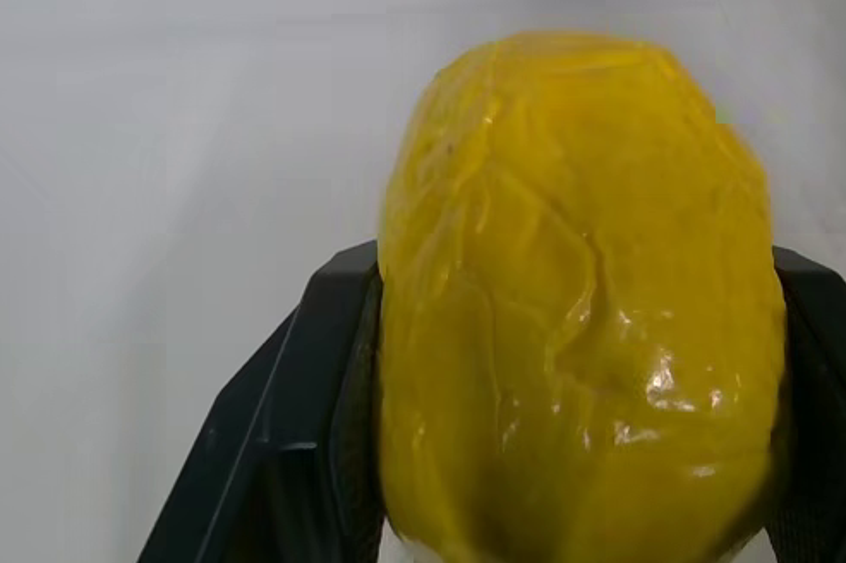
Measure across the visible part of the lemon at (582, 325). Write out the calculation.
True size: about 4.1 cm
Edge pixels: (381, 325), (783, 325)
Size in the image = 783 - 381 = 402 px
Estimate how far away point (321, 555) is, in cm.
6.2
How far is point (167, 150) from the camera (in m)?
0.166
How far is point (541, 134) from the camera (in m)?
0.069
